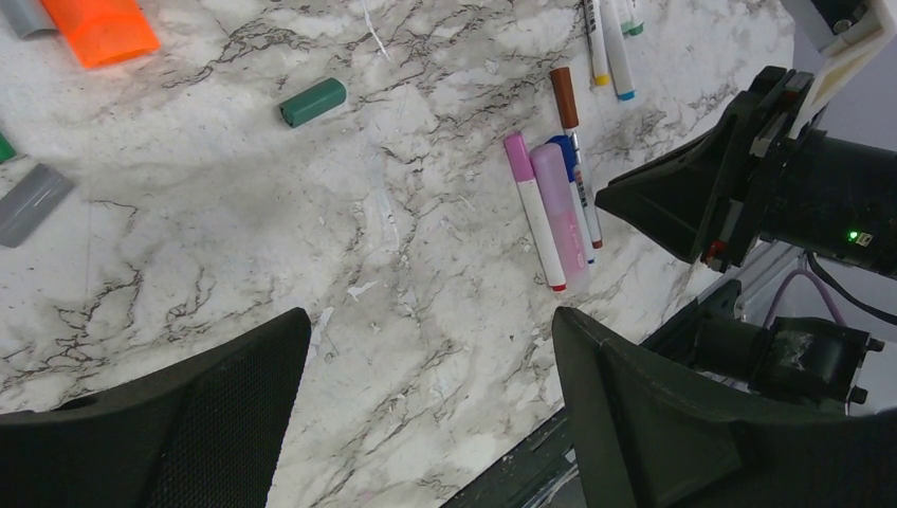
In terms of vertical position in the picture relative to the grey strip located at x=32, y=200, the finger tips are further down.
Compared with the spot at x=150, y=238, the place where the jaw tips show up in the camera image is lower.
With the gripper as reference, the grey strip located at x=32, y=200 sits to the left.
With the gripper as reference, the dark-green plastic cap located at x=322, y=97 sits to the left.
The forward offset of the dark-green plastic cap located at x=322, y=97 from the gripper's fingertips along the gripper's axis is 11.4 cm.
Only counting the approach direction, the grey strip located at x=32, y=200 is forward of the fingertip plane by 4.0 cm.
